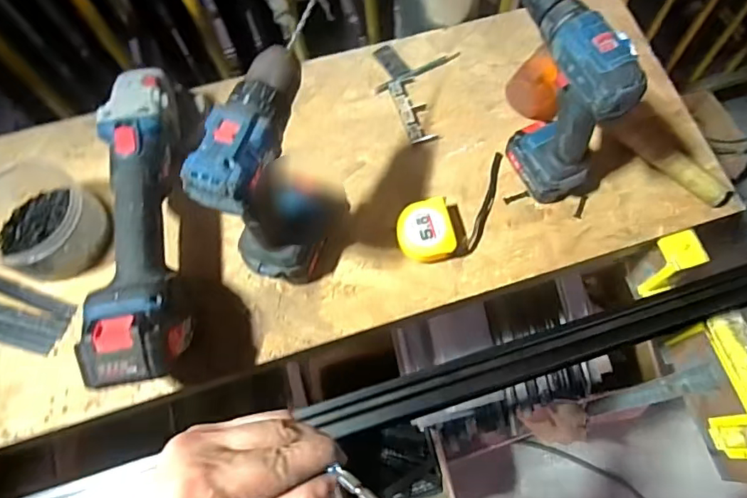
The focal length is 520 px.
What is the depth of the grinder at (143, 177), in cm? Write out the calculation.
Edges: (147, 67), (133, 384)
Physical size ~ 33.1 cm
Apparent size = sqrt((147 - 133)**2 + (384 - 67)**2) = 317 px
Depth = focal length * physical size / apparent size = 520 * 33.1 / 317 = 54.3 cm
